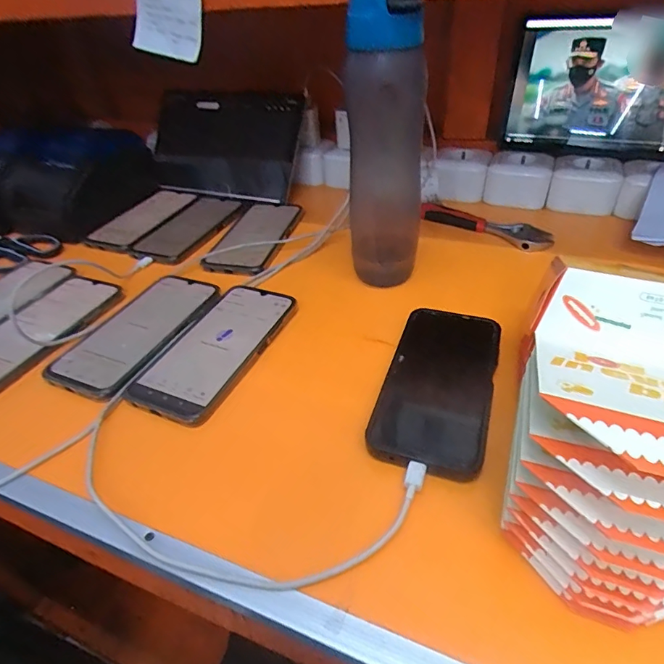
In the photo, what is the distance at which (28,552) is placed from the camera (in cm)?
80.1

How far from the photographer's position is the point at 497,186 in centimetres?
61.4

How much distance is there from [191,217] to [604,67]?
0.563m

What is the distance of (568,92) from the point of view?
0.588 metres

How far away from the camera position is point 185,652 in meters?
0.791

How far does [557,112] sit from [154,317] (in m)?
0.570

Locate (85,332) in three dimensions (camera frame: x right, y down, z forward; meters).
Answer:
(-0.234, 0.000, 0.431)

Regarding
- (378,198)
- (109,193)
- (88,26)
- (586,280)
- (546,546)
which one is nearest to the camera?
(546,546)

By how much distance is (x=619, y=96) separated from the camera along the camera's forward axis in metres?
0.567

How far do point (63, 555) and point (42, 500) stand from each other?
2.241 ft

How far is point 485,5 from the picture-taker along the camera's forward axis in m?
0.564

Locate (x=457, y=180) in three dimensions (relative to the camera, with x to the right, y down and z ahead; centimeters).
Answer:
(17.1, -20.7, 62.0)

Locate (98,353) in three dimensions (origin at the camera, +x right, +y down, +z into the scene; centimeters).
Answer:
(-20.8, 1.9, 40.3)

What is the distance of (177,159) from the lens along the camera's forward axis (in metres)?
0.802

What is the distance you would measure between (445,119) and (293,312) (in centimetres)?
40.2

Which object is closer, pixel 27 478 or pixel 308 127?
pixel 27 478

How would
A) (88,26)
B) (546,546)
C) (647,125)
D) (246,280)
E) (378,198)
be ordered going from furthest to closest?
1. (88,26)
2. (647,125)
3. (246,280)
4. (378,198)
5. (546,546)

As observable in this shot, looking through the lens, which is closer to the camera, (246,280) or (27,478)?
(27,478)

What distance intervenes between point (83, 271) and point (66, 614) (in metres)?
0.751

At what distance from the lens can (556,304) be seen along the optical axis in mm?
309

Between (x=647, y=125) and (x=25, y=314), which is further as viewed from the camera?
(x=647, y=125)

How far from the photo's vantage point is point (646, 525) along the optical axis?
0.202m

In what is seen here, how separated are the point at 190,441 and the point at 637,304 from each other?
1.055ft
